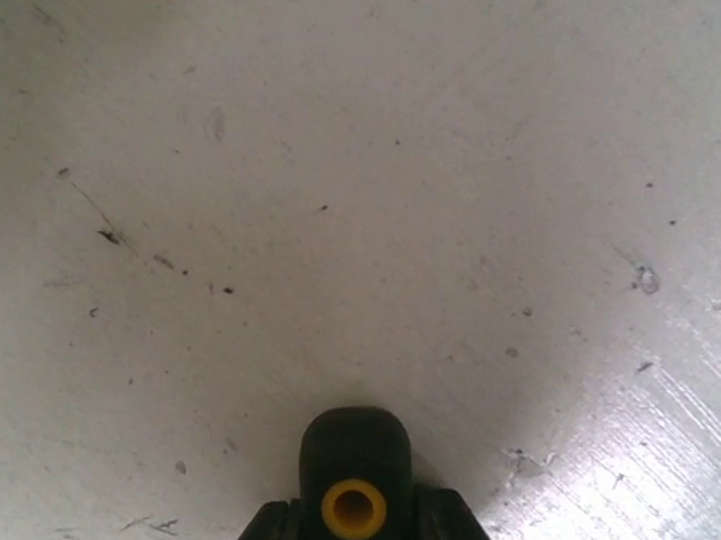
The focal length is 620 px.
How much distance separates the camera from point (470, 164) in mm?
82

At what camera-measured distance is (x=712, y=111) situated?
78mm

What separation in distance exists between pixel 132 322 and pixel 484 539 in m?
0.057

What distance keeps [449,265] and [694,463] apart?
0.045m

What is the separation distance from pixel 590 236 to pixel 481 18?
0.101ft

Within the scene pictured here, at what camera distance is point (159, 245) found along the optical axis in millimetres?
87

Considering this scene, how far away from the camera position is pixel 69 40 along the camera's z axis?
8.3cm

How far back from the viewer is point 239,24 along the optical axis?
0.081 meters

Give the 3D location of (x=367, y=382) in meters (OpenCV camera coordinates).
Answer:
(0.001, 0.016, 0.089)

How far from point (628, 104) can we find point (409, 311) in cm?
3.8

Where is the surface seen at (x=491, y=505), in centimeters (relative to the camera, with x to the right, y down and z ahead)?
(1.9, 3.5, 9.1)

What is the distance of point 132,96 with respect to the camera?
8.4 cm

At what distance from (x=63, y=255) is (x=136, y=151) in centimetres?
1.9

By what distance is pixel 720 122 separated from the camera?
0.078 m

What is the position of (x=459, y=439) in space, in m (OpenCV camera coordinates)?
(0.014, 0.025, 0.089)

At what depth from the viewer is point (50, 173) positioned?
0.087 metres

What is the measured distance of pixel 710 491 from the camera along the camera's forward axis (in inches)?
3.46

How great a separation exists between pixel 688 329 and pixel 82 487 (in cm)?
9.3
